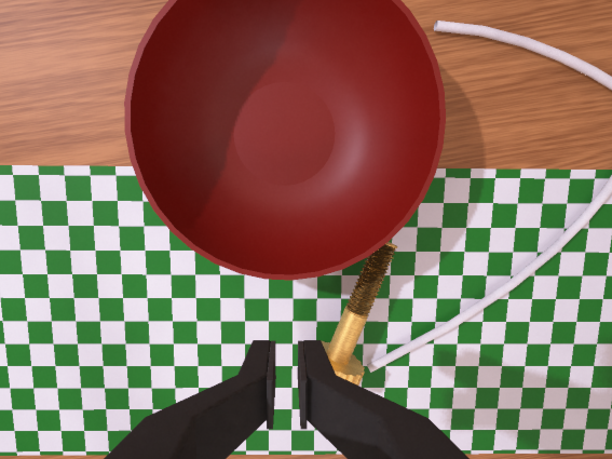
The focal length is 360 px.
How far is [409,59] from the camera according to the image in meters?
0.191

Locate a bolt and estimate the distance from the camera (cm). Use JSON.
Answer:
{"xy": [357, 315], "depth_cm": 23.0}

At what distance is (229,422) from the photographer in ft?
0.278

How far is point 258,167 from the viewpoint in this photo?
9.15 inches

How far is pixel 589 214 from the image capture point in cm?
25.3

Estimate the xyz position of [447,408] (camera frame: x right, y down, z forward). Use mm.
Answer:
(104, 132, 276)

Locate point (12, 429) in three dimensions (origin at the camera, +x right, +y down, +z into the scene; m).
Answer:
(-0.216, 0.147, 0.254)

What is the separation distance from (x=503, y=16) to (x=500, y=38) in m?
0.016

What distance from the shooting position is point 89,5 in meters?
0.212

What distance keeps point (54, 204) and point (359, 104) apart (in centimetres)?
21.2

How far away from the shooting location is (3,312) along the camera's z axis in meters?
0.239

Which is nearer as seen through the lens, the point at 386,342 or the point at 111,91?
the point at 111,91

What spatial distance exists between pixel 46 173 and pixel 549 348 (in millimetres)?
373

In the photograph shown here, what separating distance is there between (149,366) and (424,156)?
0.232 metres

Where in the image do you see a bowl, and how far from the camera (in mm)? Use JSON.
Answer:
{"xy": [285, 116], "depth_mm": 228}

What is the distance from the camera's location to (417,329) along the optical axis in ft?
0.866

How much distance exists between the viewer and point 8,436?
255mm
